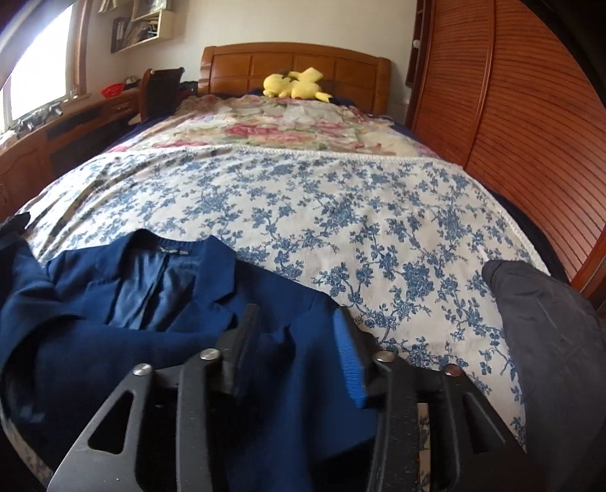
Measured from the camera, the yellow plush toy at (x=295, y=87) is 127cm away.
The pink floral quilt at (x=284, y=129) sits 89cm from the camera.
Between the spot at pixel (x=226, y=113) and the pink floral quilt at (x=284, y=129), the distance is 45cm.
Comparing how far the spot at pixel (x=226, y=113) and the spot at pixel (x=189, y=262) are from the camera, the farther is the spot at pixel (x=226, y=113).
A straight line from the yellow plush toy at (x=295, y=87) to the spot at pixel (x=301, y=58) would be 33cm long.
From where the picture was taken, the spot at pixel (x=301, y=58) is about 128cm away.
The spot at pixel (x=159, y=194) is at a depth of 41cm.
